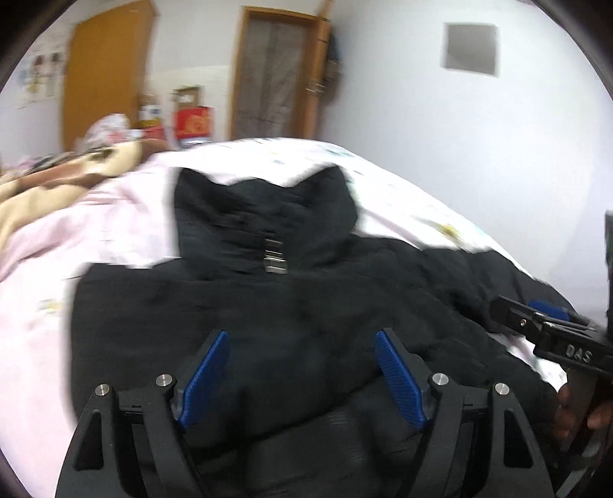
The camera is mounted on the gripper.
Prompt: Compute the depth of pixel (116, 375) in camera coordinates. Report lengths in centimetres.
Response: 13.8 cm

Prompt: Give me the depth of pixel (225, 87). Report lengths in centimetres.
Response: 187.4 cm

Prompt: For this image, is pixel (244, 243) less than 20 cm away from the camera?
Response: nope

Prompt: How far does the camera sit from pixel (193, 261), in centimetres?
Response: 27.2 cm

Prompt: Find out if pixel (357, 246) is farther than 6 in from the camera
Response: yep

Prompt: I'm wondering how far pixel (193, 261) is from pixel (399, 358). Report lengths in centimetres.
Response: 25.9 cm

